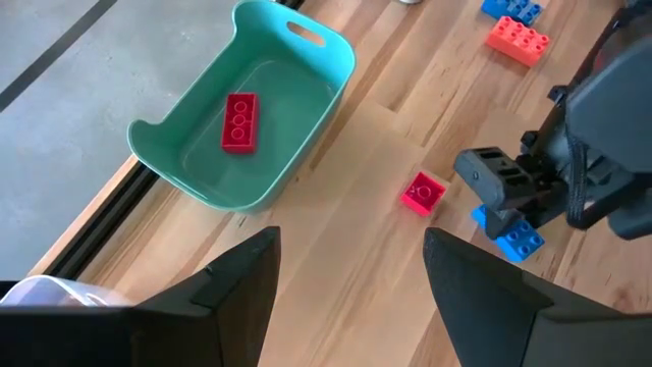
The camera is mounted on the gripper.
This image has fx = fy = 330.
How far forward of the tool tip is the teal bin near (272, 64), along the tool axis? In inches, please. Approximately 12.7 inches.
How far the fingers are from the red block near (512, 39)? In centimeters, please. I estimate 39.5 centimeters.
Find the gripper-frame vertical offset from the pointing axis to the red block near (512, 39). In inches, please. Go 3.4 inches up.
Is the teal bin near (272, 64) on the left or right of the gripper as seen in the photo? Going by the photo, left.
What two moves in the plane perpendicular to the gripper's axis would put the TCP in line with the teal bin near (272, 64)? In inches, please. Shift 3.1 inches left and 2.3 inches up.
